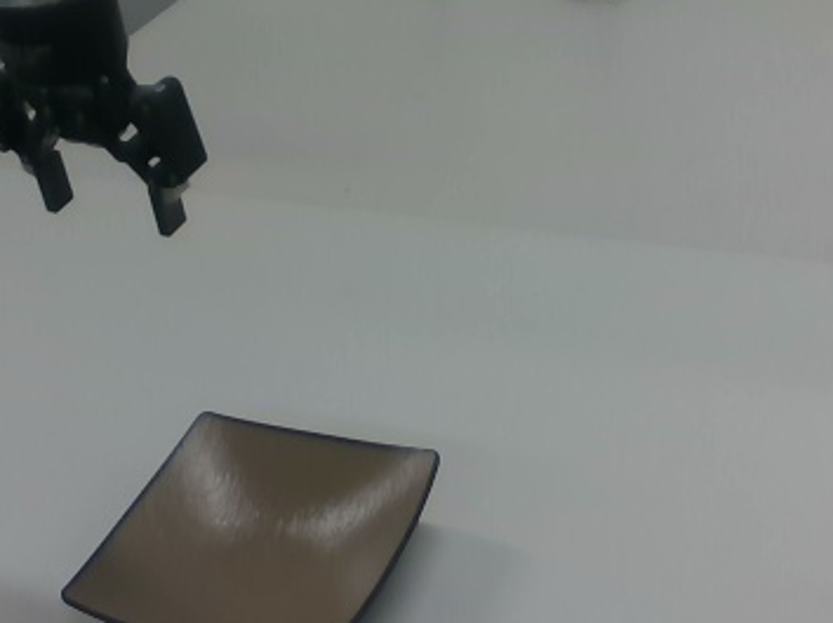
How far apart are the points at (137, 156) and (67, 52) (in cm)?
7.9
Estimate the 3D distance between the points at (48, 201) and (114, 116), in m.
0.108
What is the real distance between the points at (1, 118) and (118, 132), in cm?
8.9
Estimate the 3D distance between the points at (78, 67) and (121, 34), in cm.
3.6
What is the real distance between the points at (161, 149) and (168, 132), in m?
0.012
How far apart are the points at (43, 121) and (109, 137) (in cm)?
4.8
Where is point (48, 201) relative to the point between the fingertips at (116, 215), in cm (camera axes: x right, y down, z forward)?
-4.5, -1.0, 0.9
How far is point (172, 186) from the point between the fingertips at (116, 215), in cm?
6.5
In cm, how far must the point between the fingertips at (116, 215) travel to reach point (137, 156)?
7.5
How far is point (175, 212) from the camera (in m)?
0.875
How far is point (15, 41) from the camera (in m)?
0.807
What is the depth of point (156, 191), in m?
0.866
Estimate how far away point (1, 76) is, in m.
0.884
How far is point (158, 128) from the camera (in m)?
0.827
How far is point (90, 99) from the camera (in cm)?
84.5
